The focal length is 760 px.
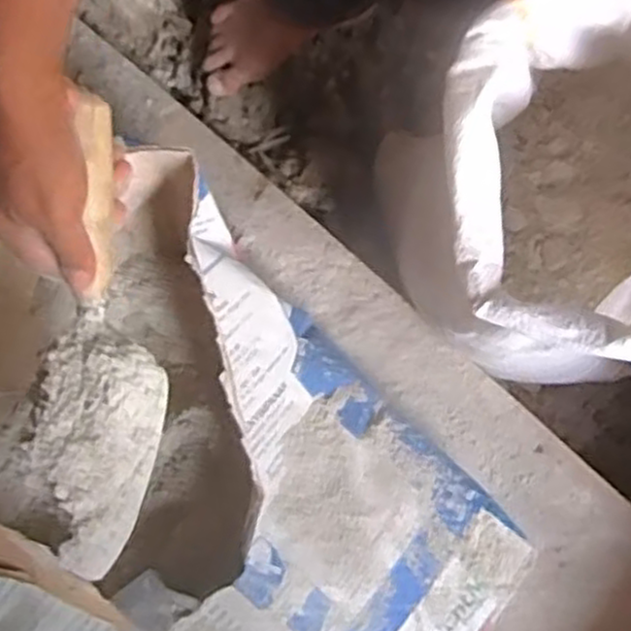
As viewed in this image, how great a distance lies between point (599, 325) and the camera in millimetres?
474

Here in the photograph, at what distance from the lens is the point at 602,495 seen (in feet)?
2.417

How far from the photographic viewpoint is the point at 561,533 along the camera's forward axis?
73.2 centimetres

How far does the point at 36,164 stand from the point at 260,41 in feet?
1.601

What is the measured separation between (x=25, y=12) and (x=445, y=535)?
0.482 m

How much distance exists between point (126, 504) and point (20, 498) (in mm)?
243

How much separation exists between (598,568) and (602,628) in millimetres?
52

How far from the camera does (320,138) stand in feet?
2.833

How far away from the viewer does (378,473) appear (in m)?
0.625

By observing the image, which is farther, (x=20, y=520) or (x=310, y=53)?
(x=310, y=53)

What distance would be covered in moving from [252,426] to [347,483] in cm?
10.4

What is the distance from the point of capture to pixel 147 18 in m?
0.928

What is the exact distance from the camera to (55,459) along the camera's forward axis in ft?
1.505

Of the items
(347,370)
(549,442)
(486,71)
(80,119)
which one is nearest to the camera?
(80,119)

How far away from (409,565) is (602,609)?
23.8 centimetres

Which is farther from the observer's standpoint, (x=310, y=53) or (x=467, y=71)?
(x=310, y=53)

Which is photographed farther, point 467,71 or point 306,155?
point 306,155

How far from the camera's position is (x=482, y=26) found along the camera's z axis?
0.523 meters

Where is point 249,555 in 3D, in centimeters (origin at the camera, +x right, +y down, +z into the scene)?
(-4.9, 17.8, 57.3)

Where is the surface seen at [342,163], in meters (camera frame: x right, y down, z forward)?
(0.031, -0.175, 0.862)

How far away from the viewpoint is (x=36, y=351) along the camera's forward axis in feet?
2.234

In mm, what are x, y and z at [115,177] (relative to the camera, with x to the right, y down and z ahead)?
(-129, -90, 488)

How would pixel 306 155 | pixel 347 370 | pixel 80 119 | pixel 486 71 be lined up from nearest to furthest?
pixel 80 119 → pixel 486 71 → pixel 347 370 → pixel 306 155
